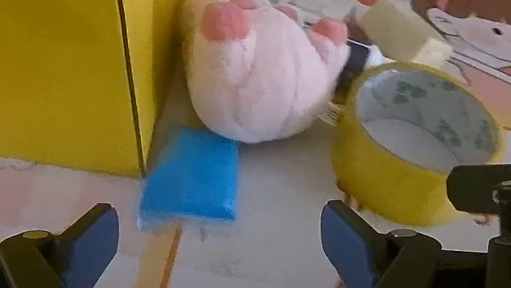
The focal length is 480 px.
If the cream block near (403, 33) slid sideways at a constant speed, which way, left or right, would get it out of the photo sooner?
right
Suppose the camera were aimed squarely at the pink plush paw. Which way, right or left, should it pan to center the cream block near (403, 33)?
right
